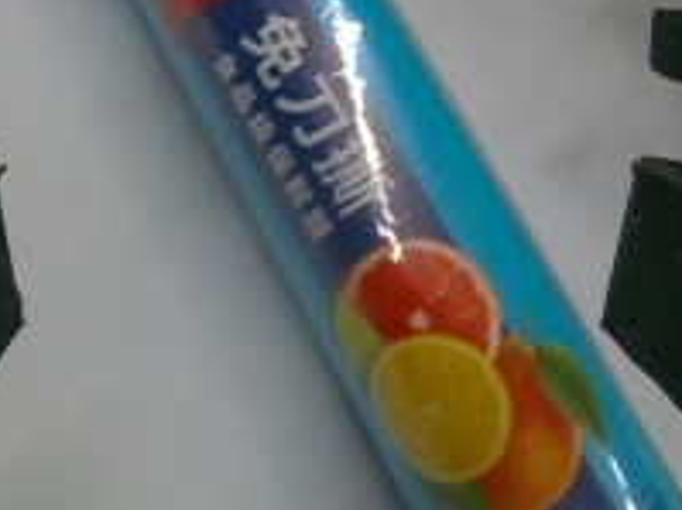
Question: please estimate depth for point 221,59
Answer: Close to 177mm.

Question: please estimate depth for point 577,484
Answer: Close to 159mm.

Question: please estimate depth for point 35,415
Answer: Close to 171mm.

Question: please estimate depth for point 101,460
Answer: Close to 175mm.

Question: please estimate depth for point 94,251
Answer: Close to 189mm.

